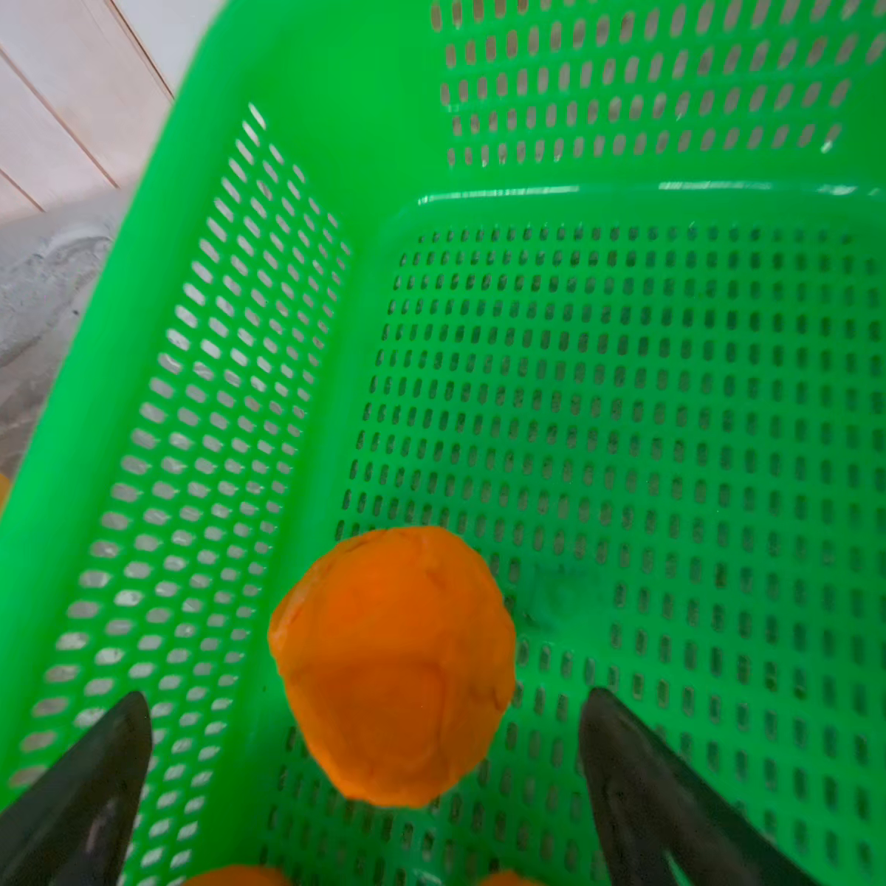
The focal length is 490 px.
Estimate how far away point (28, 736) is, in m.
0.12
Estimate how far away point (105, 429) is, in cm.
12.7
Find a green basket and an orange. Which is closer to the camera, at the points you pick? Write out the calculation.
Green basket: pixel (642, 290), depth ≈ 17.9 cm
Orange: pixel (391, 629), depth ≈ 11.5 cm
Comparison: 11.5 < 17.9
Closer to the camera: orange
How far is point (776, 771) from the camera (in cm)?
13.0
